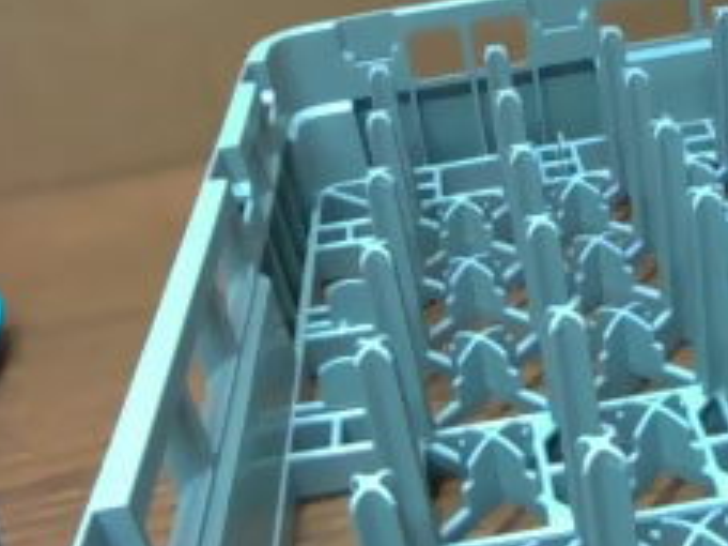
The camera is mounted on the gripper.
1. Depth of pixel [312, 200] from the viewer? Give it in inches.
Close to 19.8in.
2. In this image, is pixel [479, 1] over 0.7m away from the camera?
nope
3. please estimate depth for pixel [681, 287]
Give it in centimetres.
39.8cm or so.
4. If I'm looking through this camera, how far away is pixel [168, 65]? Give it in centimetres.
About 62.6cm.
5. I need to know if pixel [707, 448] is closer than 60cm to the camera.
yep
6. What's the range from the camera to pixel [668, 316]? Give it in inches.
It's roughly 15.7in from the lens.
